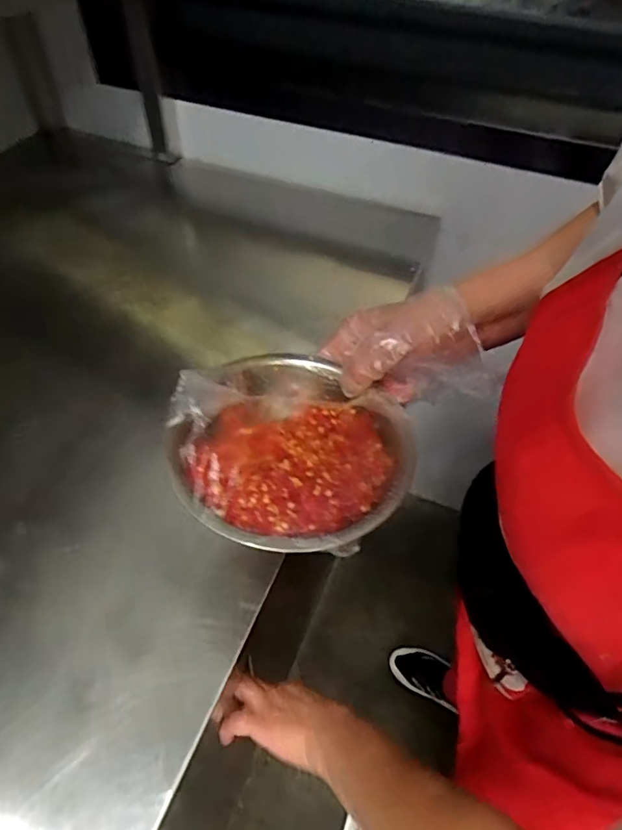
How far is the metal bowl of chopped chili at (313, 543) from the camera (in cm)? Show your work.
Edges: (166, 455), (416, 455)
Real size ≈ 16.7 cm
Apparent size = 416 - 166 = 250 px
Focal length ≈ 500 px
Distance = focal length · real size / apparent size = 500 · 16.7 / 250 = 33.4 cm
